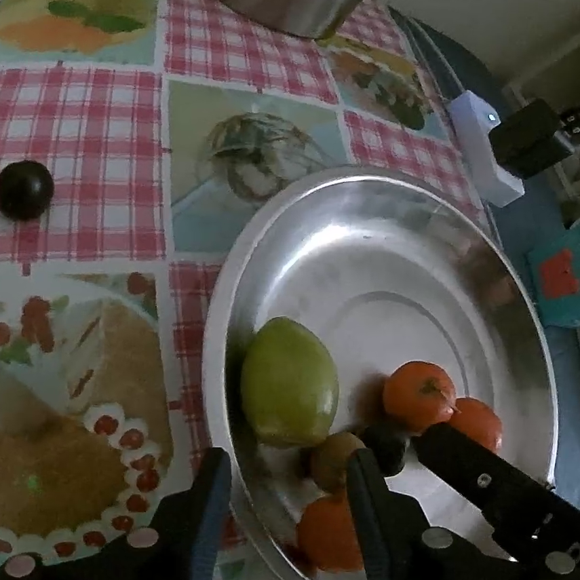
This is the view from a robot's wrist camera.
### Is the width of the small green fruit at (286, 375) over 2 centimetres?
Yes.

### To reach where the bowl at (362, 256) sits, must the small green fruit at (286, 375) move closer to the camera or farther from the camera?
farther

### Relative to the photo, should the small green fruit at (286, 375) be pushed down or up so it arrives at the bowl at (362, 256)?
up

